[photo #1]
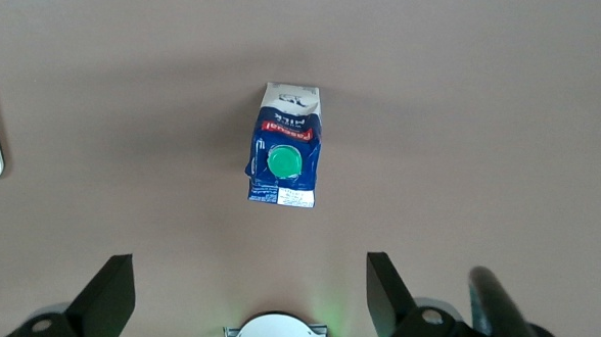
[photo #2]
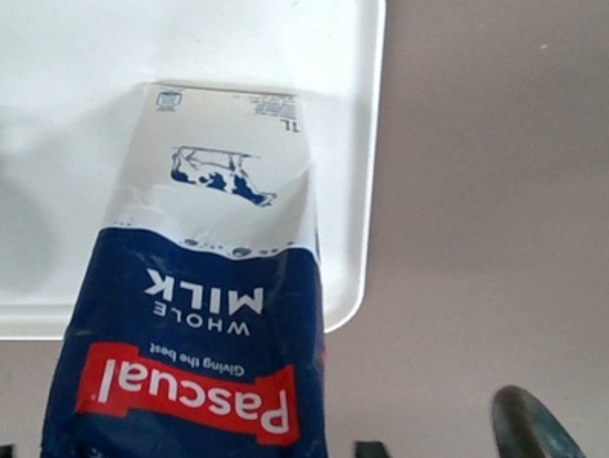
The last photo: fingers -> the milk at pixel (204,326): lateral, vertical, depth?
Right by 0.5 cm, up by 3.5 cm, forward by 0.3 cm
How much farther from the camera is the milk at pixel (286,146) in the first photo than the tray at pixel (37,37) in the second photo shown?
12.9 cm
